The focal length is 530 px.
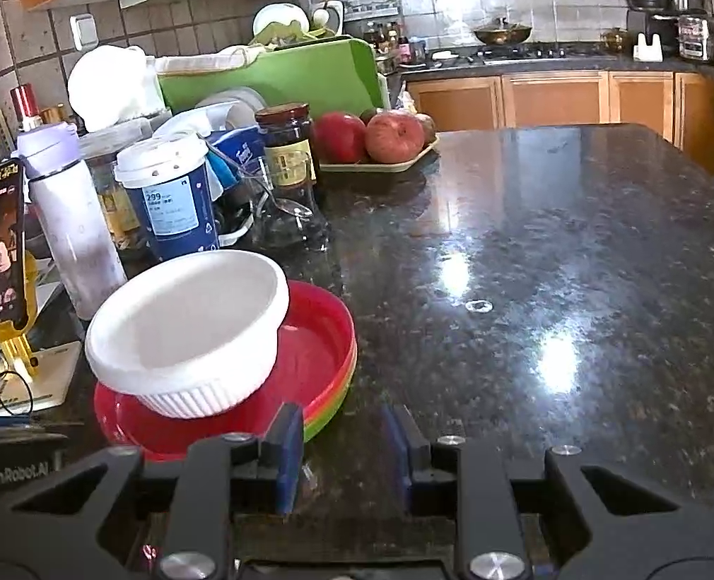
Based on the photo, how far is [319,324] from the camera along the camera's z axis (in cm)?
38.2

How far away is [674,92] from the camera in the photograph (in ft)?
7.667

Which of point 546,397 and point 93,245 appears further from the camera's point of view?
point 93,245

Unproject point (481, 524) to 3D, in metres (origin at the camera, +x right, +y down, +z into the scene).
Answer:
(0.017, 0.032, 0.066)

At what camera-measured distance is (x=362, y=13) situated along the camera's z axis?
9.239 feet

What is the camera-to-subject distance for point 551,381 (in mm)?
316

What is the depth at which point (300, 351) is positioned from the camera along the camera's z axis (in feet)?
1.214

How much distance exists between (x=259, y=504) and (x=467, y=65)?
2.808 metres

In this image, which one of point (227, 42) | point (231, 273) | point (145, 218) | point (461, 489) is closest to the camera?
point (461, 489)

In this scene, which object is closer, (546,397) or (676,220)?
(546,397)

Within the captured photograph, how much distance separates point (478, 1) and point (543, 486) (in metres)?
3.303

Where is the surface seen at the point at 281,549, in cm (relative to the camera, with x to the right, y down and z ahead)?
(-3.8, 13.2, 24.4)

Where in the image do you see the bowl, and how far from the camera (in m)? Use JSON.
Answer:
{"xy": [192, 331], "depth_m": 0.335}

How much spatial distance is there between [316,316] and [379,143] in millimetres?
373

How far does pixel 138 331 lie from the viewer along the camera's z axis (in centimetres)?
32.2

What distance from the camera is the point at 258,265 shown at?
0.328 m

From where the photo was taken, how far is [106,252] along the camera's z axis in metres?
0.472

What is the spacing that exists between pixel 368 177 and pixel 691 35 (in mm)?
2578
